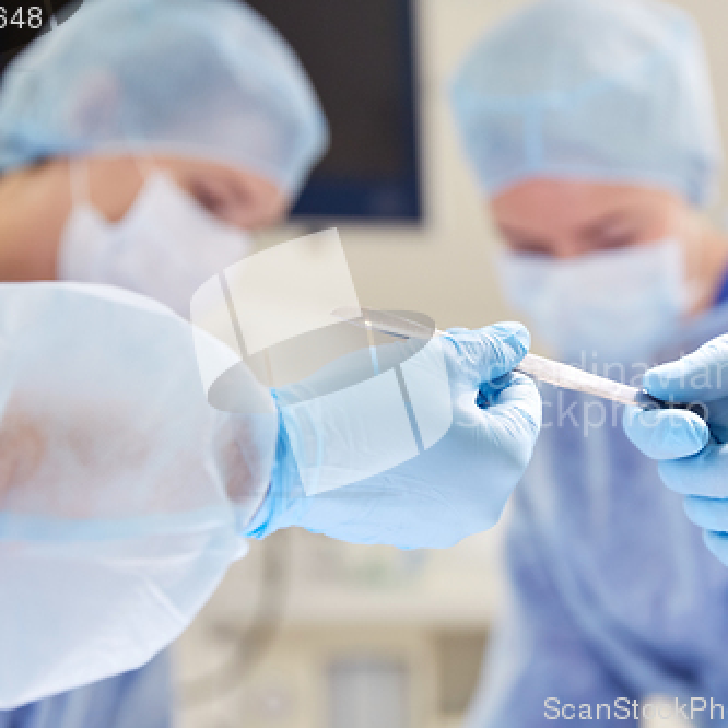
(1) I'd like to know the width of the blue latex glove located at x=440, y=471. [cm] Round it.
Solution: Roughly 8 centimetres
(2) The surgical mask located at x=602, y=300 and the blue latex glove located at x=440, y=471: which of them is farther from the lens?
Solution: The surgical mask
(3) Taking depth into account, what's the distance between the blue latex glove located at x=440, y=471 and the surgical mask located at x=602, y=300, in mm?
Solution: Roughly 399 millimetres
